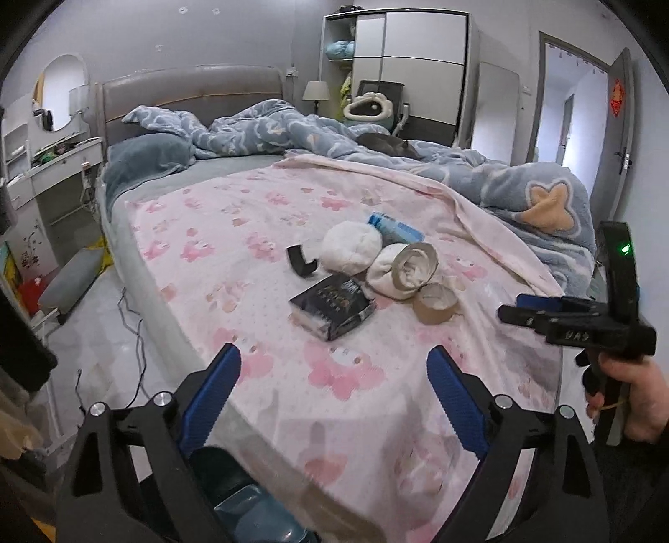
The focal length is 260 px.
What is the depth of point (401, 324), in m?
0.248
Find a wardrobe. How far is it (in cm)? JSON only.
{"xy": [418, 71], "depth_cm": 158.3}
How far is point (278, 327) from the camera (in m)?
0.240
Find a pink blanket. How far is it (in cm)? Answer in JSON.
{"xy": [234, 234], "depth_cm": 38.3}
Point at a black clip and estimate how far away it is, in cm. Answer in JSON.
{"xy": [300, 261], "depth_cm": 31.2}
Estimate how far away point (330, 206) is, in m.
0.479
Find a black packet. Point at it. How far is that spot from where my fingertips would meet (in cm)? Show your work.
Where the fingertips would meet: pixel (332, 343), depth ≈ 13.1 cm
Black packet: pixel (333, 305), depth ≈ 24.1 cm
Ahead = object depth - fingertip depth = 24.1 - 13.1 = 11.0 cm
Right of the fingertips ≈ 0.1 cm
Down from the fingertips ≈ -0.8 cm
Straight-line distance = √(ahead² + right² + down²) = √(11.0² + 0.1² + (-0.8)²) = 11.0 cm
